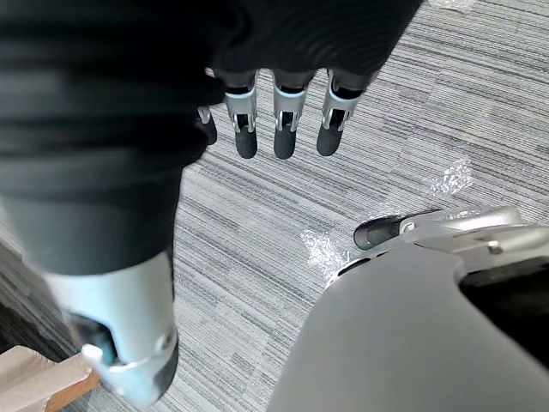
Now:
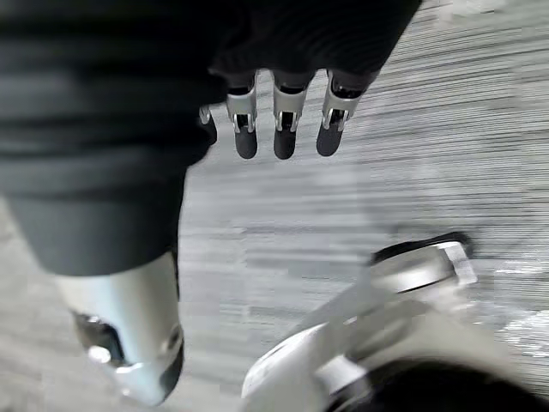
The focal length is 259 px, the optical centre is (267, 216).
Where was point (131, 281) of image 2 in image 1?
on the gripper
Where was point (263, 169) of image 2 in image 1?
hidden
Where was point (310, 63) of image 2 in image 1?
on the gripper
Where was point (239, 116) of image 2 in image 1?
on the gripper
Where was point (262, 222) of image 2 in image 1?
hidden
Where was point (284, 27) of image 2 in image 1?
on the gripper
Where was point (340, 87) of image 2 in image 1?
on the gripper
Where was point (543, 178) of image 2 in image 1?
[417, 176]
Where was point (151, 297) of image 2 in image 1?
on the gripper
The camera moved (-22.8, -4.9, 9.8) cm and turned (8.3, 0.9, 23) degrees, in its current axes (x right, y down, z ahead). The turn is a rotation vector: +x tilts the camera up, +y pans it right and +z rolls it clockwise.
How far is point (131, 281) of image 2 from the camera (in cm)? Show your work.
In image 1: it moves with the camera, so can't triangulate
Estimated depth ≈ 6.0 cm
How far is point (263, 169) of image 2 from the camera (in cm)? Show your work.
In image 1: hidden, so can't triangulate
Estimated depth ≈ 61.6 cm
